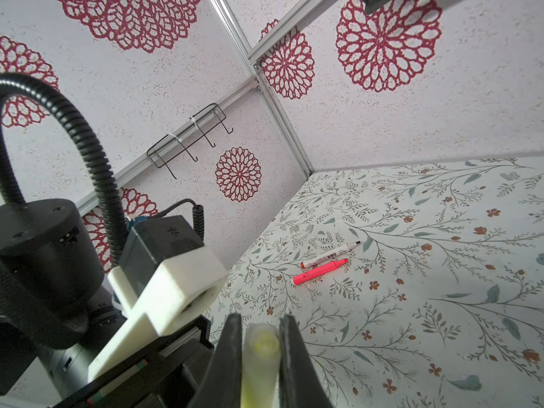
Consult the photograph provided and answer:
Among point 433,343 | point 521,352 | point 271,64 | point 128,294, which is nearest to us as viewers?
point 128,294

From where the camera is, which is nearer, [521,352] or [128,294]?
[128,294]

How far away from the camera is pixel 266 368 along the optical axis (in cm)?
6.6

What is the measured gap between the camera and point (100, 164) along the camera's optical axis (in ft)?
0.346

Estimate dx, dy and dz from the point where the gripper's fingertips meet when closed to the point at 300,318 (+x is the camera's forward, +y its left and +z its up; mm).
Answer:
(329, -57, -147)

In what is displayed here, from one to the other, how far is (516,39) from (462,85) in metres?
0.085

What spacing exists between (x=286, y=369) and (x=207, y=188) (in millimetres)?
673

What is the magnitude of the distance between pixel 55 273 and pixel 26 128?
0.548m

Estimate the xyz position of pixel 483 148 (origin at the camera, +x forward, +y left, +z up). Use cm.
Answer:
(49.4, -43.8, 10.9)

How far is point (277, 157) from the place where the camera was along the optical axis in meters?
0.843

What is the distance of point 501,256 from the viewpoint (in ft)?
1.076

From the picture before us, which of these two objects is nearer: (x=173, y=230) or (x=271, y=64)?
(x=173, y=230)

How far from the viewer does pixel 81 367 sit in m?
0.135

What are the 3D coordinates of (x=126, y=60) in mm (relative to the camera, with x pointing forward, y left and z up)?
(556, 372, 345)

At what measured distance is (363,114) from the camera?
618mm

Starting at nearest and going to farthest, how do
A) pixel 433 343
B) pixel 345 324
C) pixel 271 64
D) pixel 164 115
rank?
pixel 433 343, pixel 345 324, pixel 164 115, pixel 271 64

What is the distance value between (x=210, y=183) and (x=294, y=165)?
1.133ft

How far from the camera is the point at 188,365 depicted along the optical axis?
0.138 meters

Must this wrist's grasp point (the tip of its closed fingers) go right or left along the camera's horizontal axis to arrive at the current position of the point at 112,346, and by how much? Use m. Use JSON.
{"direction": "left", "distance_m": 0.076}

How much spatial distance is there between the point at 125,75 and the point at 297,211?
576mm

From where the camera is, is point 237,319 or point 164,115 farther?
point 164,115

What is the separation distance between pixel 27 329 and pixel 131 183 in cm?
51.5

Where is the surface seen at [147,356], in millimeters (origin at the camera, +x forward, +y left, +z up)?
(137, 76, -87)

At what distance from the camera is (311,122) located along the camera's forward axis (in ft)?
2.484

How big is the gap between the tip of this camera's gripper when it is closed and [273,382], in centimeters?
3.4

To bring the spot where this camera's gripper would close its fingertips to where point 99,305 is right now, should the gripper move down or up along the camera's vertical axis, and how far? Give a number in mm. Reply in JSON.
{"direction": "down", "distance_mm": 24}

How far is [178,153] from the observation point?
62.0 centimetres
